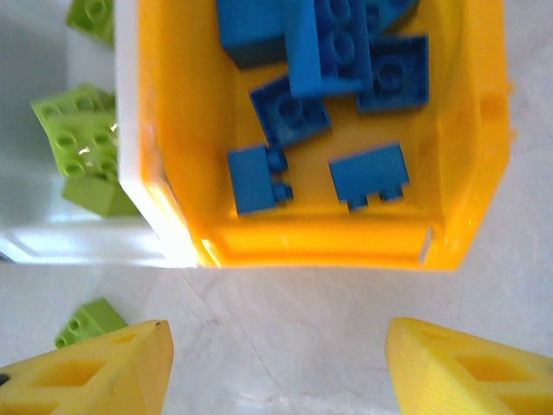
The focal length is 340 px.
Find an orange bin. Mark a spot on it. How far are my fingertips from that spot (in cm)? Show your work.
Where the fingertips would meet: pixel (277, 336), depth ≈ 9.3 cm
Orange bin: pixel (320, 243), depth ≈ 14.7 cm
Ahead = object depth - fingertip depth = 14.7 - 9.3 = 5.4 cm
Right of the fingertips ≈ 1.9 cm
Down from the fingertips ≈ -2.0 cm
Total distance = sqrt(ahead^2 + right^2 + down^2) = sqrt(5.4^2 + 1.9^2 + (-2.0)^2) = 6.1 cm
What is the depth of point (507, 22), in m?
0.164
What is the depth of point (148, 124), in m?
0.124
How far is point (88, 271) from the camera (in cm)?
22.7
